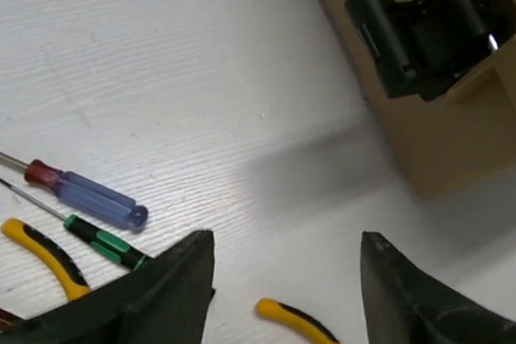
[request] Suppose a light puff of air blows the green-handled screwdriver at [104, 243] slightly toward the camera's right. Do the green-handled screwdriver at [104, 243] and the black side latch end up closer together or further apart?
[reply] closer together
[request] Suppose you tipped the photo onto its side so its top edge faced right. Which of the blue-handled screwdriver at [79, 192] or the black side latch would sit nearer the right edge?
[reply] the black side latch
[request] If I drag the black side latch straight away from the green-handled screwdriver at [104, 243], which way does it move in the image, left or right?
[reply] right
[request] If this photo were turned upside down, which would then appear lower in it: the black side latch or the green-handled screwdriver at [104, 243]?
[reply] the black side latch
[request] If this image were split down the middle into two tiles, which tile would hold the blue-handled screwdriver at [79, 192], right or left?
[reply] left
